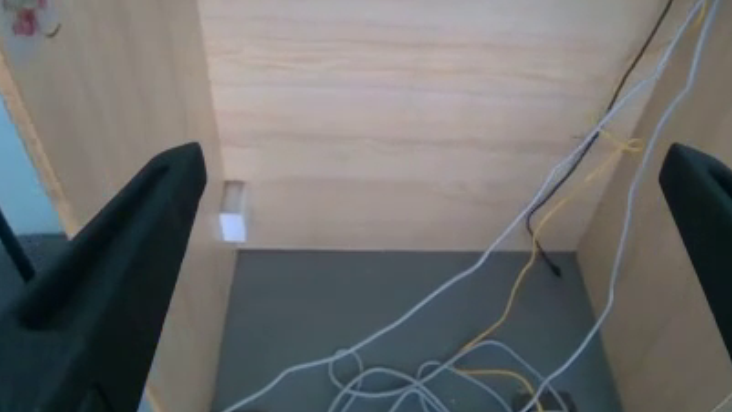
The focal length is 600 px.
As for the point at (294, 26) and the point at (380, 257), the farther away is the point at (380, 257).
The distance between the lens and the point at (502, 385) is 1.15 m.
From the viewpoint of this photo, the point at (156, 99) is 0.73 m away.
The point at (318, 265) appears at a camera distance of 1.28 m.
From the viewpoint of this photo, the point at (431, 288) is 1.26 m away.
The point at (418, 228) has a depth from the camera of 1.28 m.
